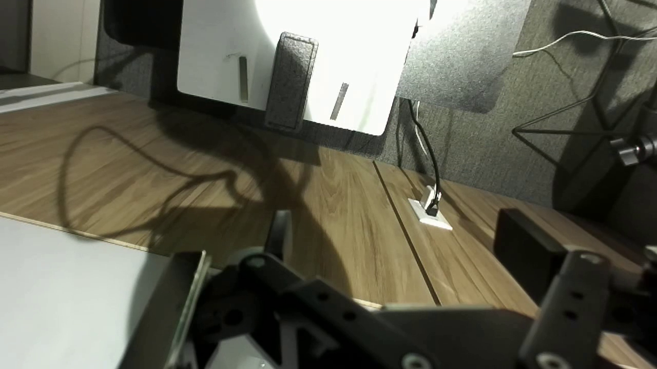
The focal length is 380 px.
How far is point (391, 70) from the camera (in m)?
0.50
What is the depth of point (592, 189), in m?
1.33
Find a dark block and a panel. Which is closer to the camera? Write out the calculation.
Dark block: at (292, 82), depth ≈ 48.0 cm
Panel: at (354, 225), depth ≈ 75.2 cm
Comparison: 48.0 < 75.2
Closer to the camera: dark block
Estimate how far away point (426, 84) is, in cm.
55.3
